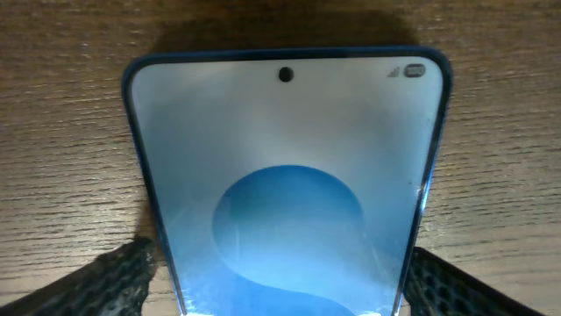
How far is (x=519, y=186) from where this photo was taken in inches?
3.45

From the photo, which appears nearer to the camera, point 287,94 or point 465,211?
point 287,94

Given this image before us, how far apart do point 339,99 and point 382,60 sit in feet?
0.040

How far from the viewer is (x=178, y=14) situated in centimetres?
6.6

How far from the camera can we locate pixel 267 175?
0.241 ft

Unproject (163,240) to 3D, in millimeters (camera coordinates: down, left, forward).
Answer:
(24, 35, 83)

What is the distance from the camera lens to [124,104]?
6.7 cm

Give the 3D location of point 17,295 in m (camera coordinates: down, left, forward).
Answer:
(0.050, 0.097, 0.104)

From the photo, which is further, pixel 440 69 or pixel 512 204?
pixel 512 204

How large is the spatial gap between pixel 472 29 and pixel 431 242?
0.217ft

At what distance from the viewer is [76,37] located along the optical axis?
0.223 feet

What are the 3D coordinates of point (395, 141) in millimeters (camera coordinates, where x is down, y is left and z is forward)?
(-4, -28, 70)

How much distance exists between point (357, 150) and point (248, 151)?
2.7 centimetres

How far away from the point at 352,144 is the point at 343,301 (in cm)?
5.6

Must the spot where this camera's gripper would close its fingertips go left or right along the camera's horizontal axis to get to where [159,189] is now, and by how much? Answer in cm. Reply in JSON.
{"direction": "left", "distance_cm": 3.1}

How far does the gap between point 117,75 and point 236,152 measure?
0.119 feet

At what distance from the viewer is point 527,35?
0.069m

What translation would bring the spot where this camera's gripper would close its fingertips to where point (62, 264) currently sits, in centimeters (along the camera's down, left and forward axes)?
(0.3, 7.5, 0.3)

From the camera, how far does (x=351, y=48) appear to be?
63mm

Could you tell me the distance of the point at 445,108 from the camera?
6.8 centimetres

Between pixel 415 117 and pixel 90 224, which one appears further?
pixel 90 224

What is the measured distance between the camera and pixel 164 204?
77 millimetres

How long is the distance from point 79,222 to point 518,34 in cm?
13.5

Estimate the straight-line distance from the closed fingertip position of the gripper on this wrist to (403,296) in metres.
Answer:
0.044
